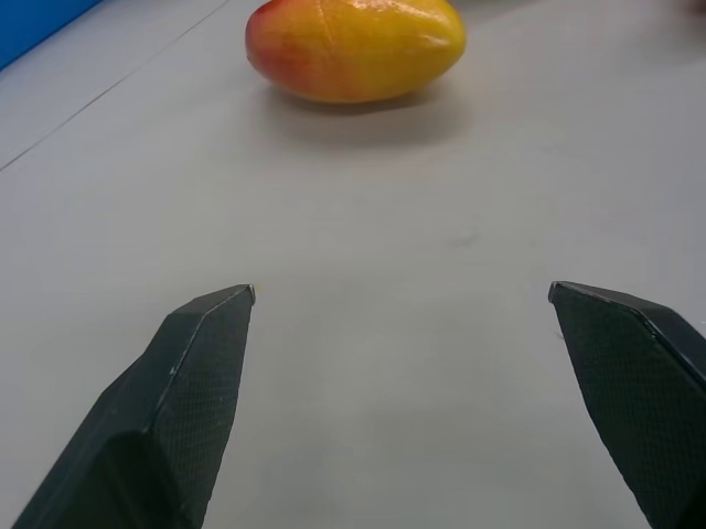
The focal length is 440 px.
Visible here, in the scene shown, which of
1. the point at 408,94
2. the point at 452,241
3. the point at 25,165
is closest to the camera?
the point at 452,241

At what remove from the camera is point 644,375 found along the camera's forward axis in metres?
0.069

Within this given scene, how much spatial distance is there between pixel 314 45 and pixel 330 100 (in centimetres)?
2.6

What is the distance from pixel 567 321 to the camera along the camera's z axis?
9.4 cm

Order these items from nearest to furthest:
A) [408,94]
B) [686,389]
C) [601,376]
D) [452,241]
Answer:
[686,389] → [601,376] → [452,241] → [408,94]

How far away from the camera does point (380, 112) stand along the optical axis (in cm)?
21.8

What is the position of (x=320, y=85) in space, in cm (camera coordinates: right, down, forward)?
(-1.5, -8.3, 19.9)

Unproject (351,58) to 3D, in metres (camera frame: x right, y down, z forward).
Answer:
(0.000, -0.089, 0.185)

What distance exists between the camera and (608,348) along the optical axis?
0.079 meters

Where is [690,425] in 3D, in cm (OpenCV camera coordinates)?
(4.7, 2.2, 6.0)

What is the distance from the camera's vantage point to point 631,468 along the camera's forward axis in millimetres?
73

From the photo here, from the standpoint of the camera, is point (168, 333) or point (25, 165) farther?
point (25, 165)

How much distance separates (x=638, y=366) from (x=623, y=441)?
0.015 metres

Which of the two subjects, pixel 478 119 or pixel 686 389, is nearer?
pixel 686 389

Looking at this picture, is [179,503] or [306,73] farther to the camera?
[306,73]

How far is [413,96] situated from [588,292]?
6.38 inches

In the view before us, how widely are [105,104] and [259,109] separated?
0.151 meters

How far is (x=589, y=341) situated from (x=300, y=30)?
0.171 metres

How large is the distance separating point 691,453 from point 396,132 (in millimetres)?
175

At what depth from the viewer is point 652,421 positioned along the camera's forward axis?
6.8 centimetres

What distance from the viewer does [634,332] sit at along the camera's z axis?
0.071 metres

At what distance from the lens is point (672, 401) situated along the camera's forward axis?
0.063 m

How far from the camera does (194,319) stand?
7.3 centimetres
